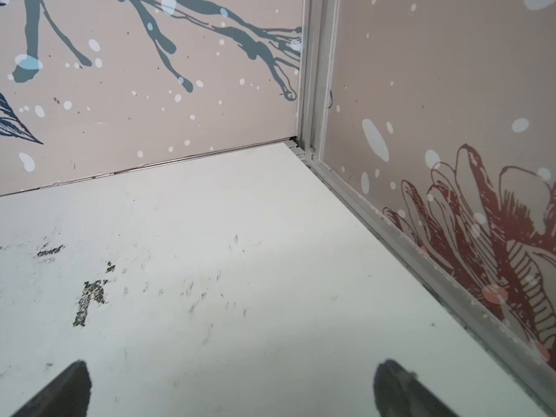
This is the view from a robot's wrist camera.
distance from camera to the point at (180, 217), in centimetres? 33 cm
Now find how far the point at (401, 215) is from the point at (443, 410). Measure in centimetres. 33 cm
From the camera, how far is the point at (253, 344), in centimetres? 22 cm
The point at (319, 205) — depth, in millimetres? 359 mm
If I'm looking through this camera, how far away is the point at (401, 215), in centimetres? 39 cm
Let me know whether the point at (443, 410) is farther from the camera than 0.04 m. yep
